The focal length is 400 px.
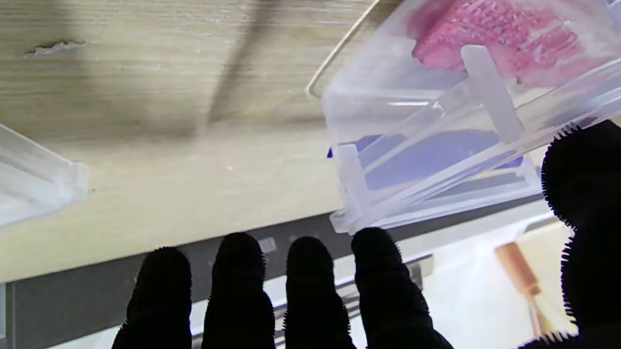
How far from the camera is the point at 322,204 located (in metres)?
0.467

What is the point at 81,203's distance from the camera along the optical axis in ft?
0.844

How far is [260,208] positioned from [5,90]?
0.276 m

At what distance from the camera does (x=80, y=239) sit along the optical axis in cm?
33.6

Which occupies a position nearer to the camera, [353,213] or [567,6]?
[567,6]

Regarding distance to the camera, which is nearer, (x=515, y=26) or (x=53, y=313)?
(x=515, y=26)

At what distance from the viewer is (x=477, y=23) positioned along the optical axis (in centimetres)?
12.4

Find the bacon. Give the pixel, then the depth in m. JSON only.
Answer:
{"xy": [508, 18], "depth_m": 0.119}

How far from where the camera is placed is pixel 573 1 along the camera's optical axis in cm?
9.9

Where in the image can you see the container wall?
(443, 121)

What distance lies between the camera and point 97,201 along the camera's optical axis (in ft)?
0.859

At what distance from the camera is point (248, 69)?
0.157 metres

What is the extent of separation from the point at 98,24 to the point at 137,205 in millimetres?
196

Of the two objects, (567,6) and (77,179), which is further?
(77,179)

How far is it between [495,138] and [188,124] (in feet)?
0.464

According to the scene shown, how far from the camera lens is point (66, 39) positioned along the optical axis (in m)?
0.119

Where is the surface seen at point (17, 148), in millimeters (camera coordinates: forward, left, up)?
(165, 115, 11)

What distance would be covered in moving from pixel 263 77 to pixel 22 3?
0.083 m

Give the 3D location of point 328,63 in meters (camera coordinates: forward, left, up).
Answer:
(0.165, -0.008, 0.047)
